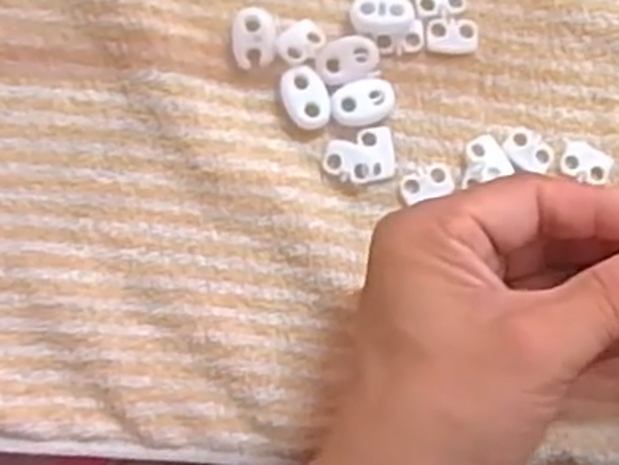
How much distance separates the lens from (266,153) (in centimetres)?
33.1

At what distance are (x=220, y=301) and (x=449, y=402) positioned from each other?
11.1cm

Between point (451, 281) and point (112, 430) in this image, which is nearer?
point (451, 281)

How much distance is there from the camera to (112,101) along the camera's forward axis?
1.089 feet

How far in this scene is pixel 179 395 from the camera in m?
0.33

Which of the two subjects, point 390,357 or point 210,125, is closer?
point 390,357

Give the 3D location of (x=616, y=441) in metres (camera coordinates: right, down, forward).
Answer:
(0.109, 0.074, 0.326)

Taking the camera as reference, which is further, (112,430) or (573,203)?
(112,430)

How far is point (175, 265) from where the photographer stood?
12.94 inches

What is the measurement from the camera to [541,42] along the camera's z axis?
0.34m

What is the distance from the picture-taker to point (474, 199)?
27.8cm

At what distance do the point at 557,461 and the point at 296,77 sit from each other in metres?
0.16

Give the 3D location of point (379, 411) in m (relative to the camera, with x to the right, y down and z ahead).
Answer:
(0.019, 0.049, 0.256)

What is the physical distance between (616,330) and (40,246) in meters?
0.19

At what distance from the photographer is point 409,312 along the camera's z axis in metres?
0.26

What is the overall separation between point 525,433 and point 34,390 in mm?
169

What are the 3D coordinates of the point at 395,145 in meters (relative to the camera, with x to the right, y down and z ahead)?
(0.030, -0.031, 0.334)

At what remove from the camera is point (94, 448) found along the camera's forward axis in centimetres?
32.7

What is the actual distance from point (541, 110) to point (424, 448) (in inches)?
5.72

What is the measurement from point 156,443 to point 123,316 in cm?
4.4

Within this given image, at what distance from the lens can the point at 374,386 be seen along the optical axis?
26.0cm
